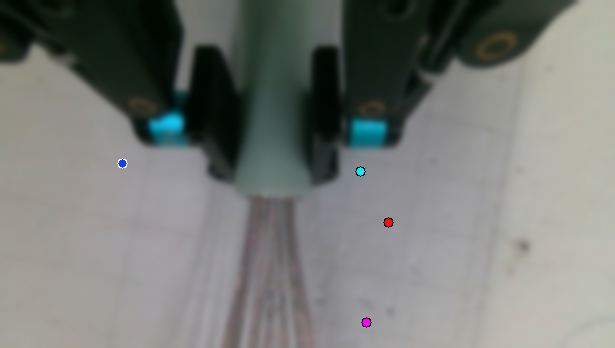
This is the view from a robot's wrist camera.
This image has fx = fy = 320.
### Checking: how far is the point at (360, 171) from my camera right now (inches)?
4.4in.

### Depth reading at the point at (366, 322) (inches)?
4.3in.

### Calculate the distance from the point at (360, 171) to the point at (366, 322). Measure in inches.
2.1in.

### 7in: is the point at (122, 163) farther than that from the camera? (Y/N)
N.

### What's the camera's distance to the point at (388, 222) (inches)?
4.4in.

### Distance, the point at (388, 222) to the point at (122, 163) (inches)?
3.8in.

